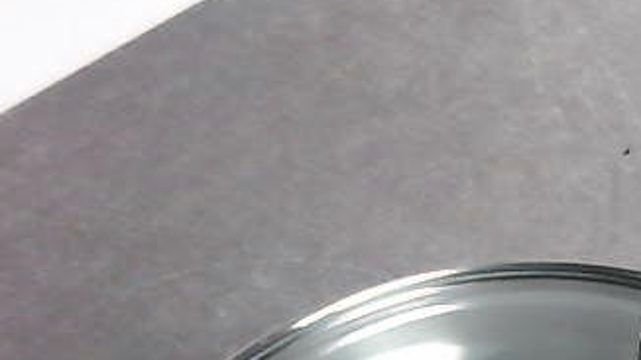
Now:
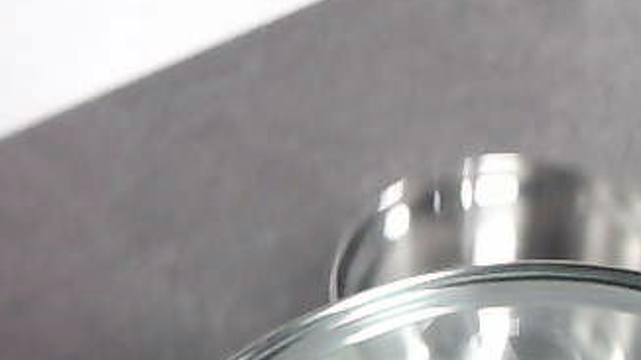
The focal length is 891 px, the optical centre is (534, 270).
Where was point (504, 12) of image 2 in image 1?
[404, 18]
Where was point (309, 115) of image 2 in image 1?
[125, 212]
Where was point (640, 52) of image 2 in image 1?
[601, 46]
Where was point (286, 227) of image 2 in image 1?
out of view
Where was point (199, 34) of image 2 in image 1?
out of view
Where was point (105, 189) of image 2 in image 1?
out of view
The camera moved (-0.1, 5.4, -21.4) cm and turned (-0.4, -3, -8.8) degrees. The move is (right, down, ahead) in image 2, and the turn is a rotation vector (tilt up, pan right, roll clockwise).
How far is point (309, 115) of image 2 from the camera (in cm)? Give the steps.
Same point in image 1: (125, 212)
Lens distortion: small
Without the rotation = (125, 212) rotated by (0.4, 3, 8.8) degrees = (194, 150)
Disparity in x = 194 - 309 = -115 px
Pixels from centre = 194 - 534 = -340 px
Depth = (focal length × move right - pixels from centre × move ahead) / disparity = (891 × (-0.1) - (-340) × (-21.4)) / (-115) = (-89.1 - 7276) / (-115) = -7365.1 / (-115) = 64.0 cm
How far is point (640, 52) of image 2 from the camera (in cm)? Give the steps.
Same point in image 1: (601, 46)
Lens distortion: small
Without the rotation = (601, 46) rotated by (0.4, 3, 8.8) degrees = (682, 55)
Disparity in x = 682 - 640 = 42 px
Pixels from centre = 682 - 534 = 148 px
Depth = (focal length × move right - pixels from centre × move ahead) / disparity = (891 × (-0.1) - 148 × (-21.4)) / 42 = (-89.1 - (-3167.2)) / 42 = 3078.1 / 42 = 73.3 cm
